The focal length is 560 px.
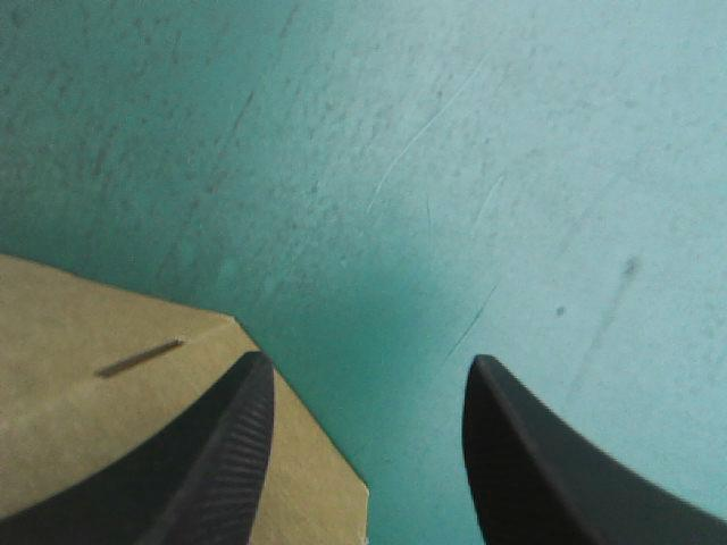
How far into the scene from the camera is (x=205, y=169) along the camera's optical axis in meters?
0.26

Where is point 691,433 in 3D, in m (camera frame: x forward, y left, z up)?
(0.253, -0.147, -0.084)

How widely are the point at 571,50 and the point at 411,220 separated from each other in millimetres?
105

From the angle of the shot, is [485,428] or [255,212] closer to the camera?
[485,428]

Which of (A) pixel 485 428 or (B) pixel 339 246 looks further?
(B) pixel 339 246

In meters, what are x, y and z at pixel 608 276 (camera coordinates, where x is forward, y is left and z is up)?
(0.255, -0.111, -0.014)

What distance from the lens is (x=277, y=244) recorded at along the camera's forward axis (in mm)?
263

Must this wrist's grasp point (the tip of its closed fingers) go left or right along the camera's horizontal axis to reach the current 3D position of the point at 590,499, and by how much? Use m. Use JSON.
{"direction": "right", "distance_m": 0.027}

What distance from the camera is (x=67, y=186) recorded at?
267 millimetres

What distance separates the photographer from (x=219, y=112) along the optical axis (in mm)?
264

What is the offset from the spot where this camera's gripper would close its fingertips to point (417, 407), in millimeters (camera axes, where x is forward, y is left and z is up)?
(138, -24, -42)

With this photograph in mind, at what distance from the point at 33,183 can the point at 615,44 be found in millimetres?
276

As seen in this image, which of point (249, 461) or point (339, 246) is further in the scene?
point (339, 246)

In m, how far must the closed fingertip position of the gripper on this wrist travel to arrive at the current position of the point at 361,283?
0.14

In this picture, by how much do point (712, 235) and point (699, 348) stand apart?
0.05 meters

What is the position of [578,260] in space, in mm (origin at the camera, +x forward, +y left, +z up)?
(256, -98, -6)

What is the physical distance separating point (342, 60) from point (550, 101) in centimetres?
9.7

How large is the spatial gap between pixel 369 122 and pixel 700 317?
172mm

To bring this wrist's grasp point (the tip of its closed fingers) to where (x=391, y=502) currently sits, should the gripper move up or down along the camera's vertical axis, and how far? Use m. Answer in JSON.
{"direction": "down", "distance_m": 0.086}

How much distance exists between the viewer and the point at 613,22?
0.837ft

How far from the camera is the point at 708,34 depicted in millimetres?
253

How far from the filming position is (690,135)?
25.3 cm

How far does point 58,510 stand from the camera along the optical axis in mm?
64

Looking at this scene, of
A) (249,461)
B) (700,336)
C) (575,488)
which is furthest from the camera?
(700,336)

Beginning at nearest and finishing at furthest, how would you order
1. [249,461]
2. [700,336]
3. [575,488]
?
[575,488] < [249,461] < [700,336]

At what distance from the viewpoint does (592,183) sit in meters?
0.26

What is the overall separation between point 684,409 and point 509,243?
107mm
